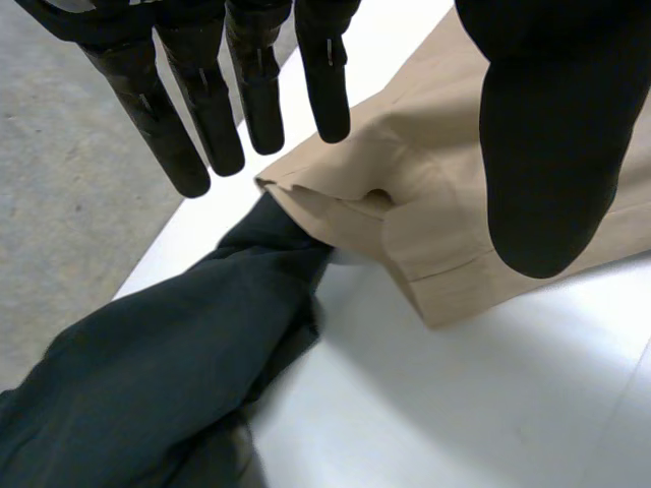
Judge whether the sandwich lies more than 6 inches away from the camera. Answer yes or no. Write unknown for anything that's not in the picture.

unknown

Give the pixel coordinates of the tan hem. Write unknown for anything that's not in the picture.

(412, 277)

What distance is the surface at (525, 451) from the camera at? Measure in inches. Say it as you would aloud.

six inches

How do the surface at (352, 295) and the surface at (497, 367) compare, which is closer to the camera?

the surface at (497, 367)

